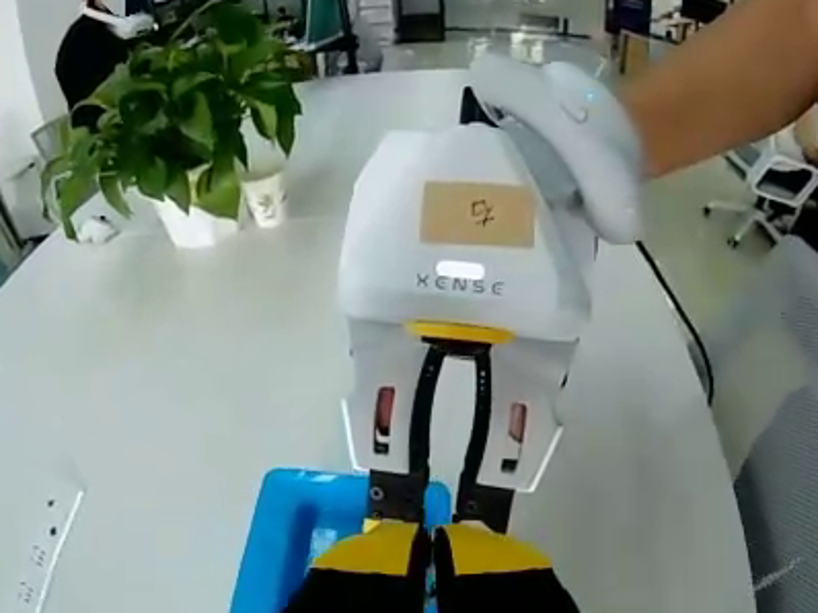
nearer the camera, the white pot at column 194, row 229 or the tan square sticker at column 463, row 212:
the tan square sticker
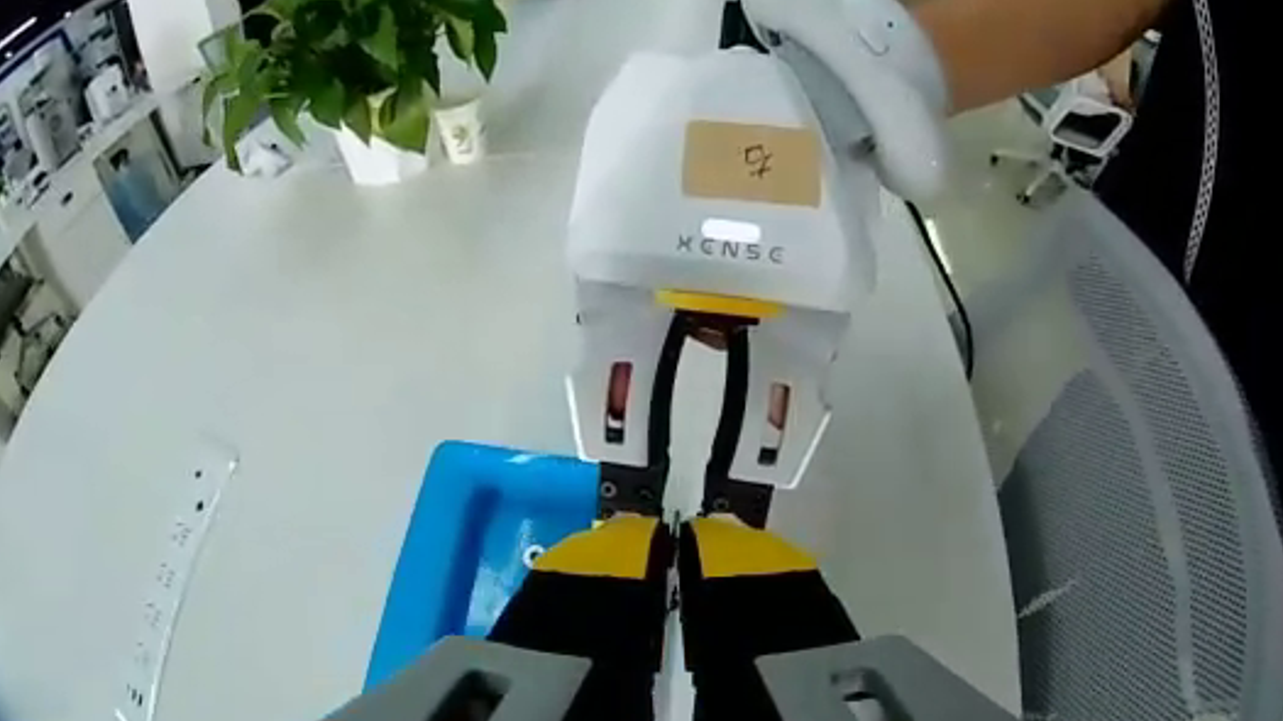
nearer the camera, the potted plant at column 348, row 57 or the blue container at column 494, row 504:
the blue container
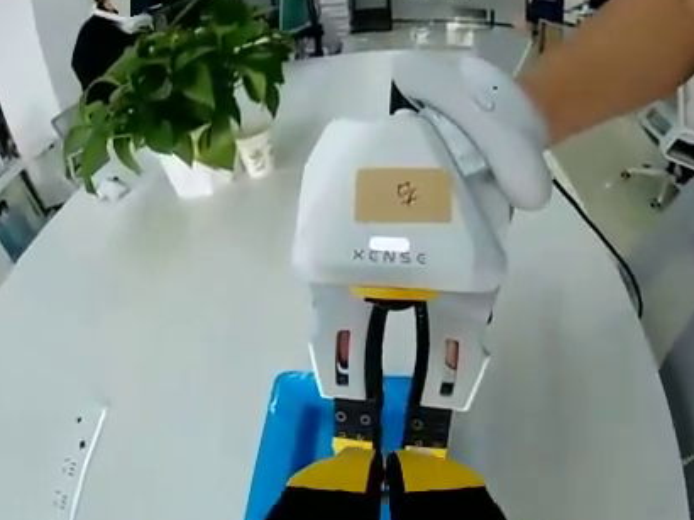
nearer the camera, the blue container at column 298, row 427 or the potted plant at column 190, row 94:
the blue container
